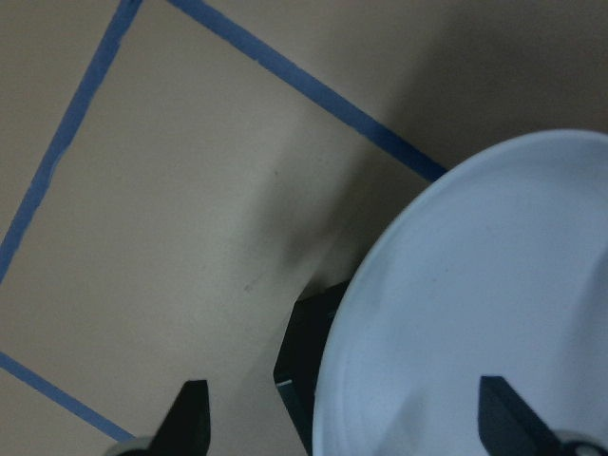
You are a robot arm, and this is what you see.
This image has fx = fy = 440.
Prompt: What's the extra depth of pixel 6,287 beyond pixel 525,260 (m)? Round it.
Response: 0.05 m behind.

Prompt: Tell me how far into the scene pixel 237,79 sits, measured from the camera. I need it in m. Round it.
Response: It's 0.22 m away.

Prompt: What's the camera's distance to pixel 74,111 (m)? Round it.
Response: That's 0.23 m.

Prompt: Is pixel 69,270 at less than 0.1 m from the camera?
Response: no

Prompt: In three-dimensional space, how far apart are pixel 320,336 and pixel 6,287 (m)? Round it.
Response: Roughly 0.19 m.

Prompt: Quick one: depth of pixel 591,23 (m)? Round it.
Response: About 0.20 m.

Prompt: Pixel 69,270 from pixel 237,79, distance (m)? Round it.
Response: That's roughly 0.14 m.

